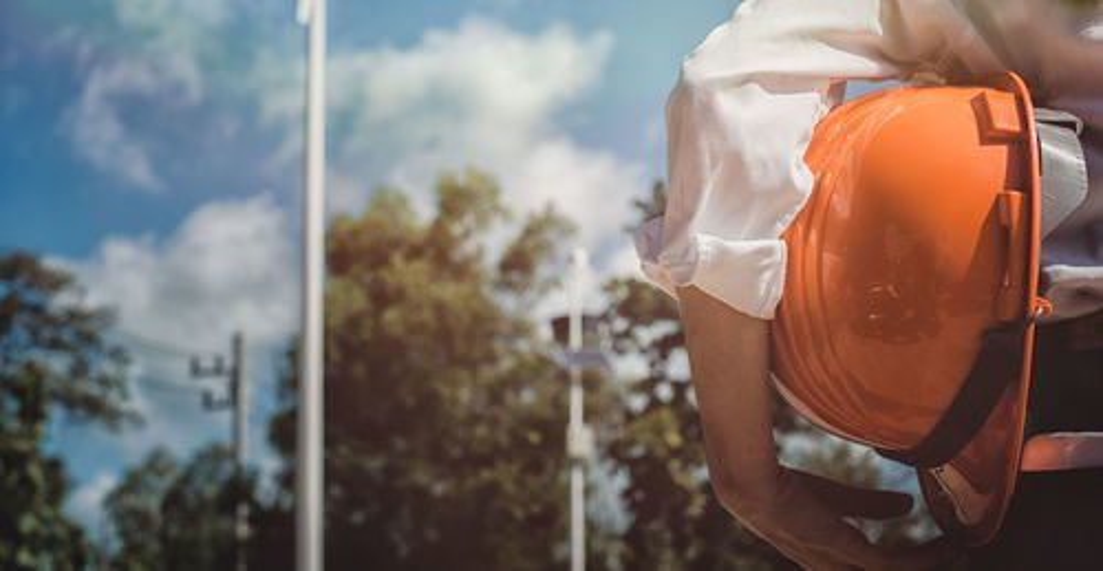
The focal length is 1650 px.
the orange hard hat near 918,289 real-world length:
27.4 cm
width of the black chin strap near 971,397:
2.4 cm
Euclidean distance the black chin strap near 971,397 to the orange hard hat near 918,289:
7.3 cm
